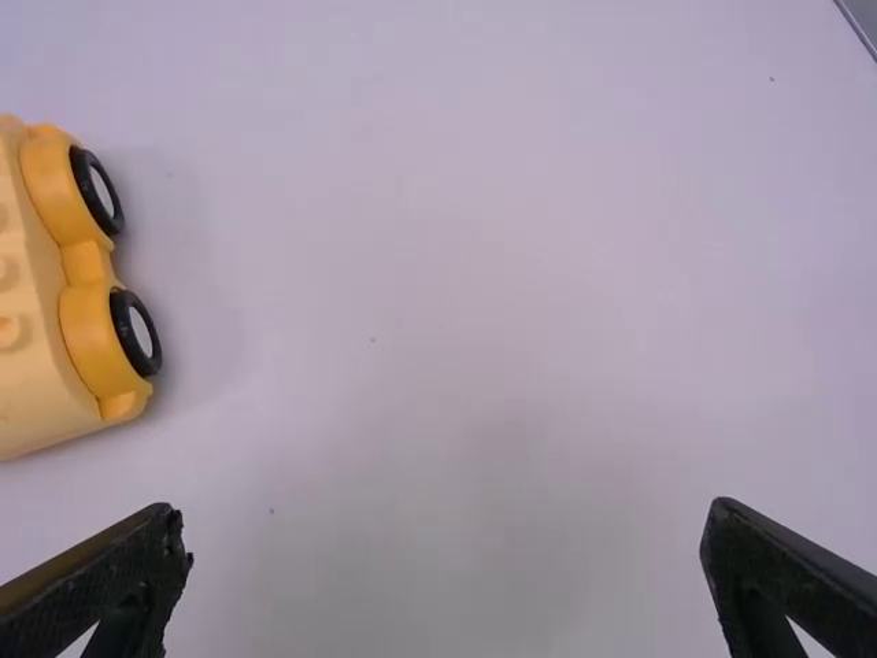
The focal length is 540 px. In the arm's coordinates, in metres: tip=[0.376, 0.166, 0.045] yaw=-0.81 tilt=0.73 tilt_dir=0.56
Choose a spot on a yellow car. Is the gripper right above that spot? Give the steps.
Yellow car: at (80, 348)
Where the gripper would land: (401, 509)
Offset right in the image ~ -0.085 m
Offset up in the image ~ 0.041 m
Image right, in the arm's axes = (cos(yaw), sin(yaw)) = (cos(-0.81), sin(-0.81)) = (0.689, -0.724)
Image up, in the arm's axes = (-sin(yaw), cos(yaw)) = (0.724, 0.689)
Move = offset right * image right + offset up * image up = -0.085 * (0.689, -0.724) + 0.041 * (0.724, 0.689) = (-0.029, 0.090) m
Target = tip + move = (0.376, 0.166) + (-0.029, 0.090) = (0.347, 0.256) m
Distance to move = sqrt((-0.029)**2 + 0.090**2) = 0.095 m
Lined up (within 0.02 m)? 0.095 >= 0.02, so no
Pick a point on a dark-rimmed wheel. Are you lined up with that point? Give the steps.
Dark-rimmed wheel: at (132, 321)
Where the gripper would land: (401, 509)
Offset right in the image ~ -0.077 m
Offset up in the image ~ 0.051 m
Image right, in the arm's axes = (cos(yaw), sin(yaw)) = (cos(-0.81), sin(-0.81)) = (0.689, -0.724)
Image up, in the arm's axes = (-sin(yaw), cos(yaw)) = (0.724, 0.689)
Move = offset right * image right + offset up * image up = -0.077 * (0.689, -0.724) + 0.051 * (0.724, 0.689) = (-0.016, 0.091) m
Target = tip + move = (0.376, 0.166) + (-0.016, 0.091) = (0.360, 0.257) m
Distance to move = sqrt((-0.016)**2 + 0.091**2) = 0.092 m
Lined up (within 0.02 m)? 0.092 >= 0.02, so no
